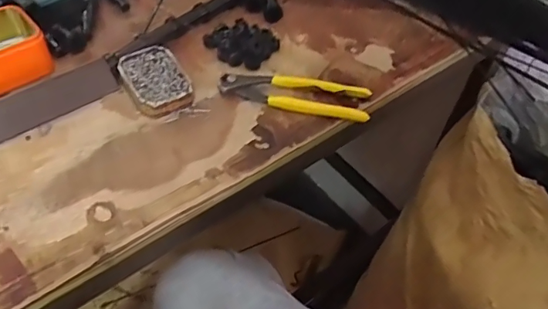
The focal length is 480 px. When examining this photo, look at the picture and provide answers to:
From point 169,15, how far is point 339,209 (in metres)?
0.805

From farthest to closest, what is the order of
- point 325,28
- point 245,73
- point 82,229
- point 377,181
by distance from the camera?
point 377,181 > point 325,28 > point 245,73 > point 82,229

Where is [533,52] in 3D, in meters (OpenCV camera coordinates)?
(0.311, -0.122, 0.572)

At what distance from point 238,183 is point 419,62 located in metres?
0.271

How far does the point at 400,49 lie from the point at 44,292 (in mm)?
453

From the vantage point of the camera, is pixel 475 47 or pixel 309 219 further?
pixel 309 219

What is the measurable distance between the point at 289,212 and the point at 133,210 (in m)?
0.758

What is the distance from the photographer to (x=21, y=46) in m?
0.503

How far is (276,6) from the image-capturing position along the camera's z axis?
59.5 cm

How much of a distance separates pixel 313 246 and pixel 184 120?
2.373ft

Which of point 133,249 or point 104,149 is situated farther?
point 104,149

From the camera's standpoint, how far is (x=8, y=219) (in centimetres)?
41.5

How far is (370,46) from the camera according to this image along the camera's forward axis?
578mm

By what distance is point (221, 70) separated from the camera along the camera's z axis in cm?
54.5

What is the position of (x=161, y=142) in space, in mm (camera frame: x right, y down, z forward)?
(-112, -12, 477)

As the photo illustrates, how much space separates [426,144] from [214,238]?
55.6 cm

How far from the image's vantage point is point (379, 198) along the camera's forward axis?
1.098 metres

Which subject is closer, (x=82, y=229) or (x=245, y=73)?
(x=82, y=229)

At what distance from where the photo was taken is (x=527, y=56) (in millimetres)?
585

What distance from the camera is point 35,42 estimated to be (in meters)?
0.506

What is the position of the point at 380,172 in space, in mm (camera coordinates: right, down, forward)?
(236, 40, 1055)

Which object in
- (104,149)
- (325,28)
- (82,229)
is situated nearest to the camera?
(82,229)

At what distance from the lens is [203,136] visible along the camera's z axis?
0.484 metres
